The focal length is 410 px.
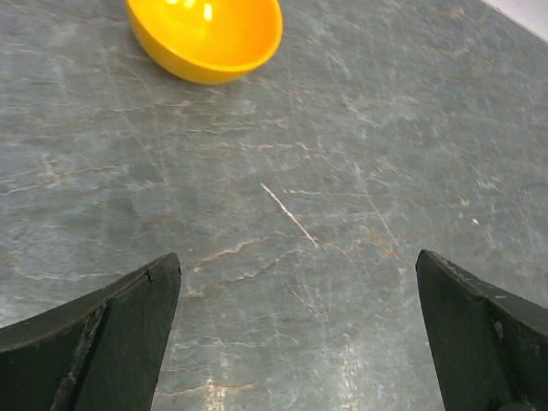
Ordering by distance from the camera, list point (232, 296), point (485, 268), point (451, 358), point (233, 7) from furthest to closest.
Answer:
point (485, 268), point (233, 7), point (232, 296), point (451, 358)

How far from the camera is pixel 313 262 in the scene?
33.4 centimetres

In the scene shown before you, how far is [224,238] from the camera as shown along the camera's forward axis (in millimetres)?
307

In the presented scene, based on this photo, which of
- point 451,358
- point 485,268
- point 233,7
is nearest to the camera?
point 451,358

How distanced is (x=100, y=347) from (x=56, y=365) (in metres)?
0.016

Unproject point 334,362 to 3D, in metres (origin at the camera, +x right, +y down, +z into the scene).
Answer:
(0.048, 0.123, 0.318)

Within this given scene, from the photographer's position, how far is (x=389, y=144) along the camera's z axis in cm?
41.1

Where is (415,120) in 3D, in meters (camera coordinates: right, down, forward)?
(0.154, -0.093, 0.439)

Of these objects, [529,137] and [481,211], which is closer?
[481,211]

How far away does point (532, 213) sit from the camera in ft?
1.614

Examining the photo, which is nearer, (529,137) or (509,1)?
(529,137)

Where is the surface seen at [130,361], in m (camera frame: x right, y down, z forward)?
(-0.038, 0.041, 0.109)

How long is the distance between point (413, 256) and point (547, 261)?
225 mm

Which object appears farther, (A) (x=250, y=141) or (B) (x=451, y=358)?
(A) (x=250, y=141)

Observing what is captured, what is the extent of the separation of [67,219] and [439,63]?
0.438m

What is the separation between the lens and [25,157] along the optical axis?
10.43 inches

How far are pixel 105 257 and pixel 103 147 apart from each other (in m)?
0.076

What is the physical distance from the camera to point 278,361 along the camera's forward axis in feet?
0.979

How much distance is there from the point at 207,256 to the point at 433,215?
0.240 metres

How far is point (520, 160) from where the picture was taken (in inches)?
20.08

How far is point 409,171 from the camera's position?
0.413 metres

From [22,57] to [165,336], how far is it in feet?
0.788

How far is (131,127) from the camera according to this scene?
0.984ft
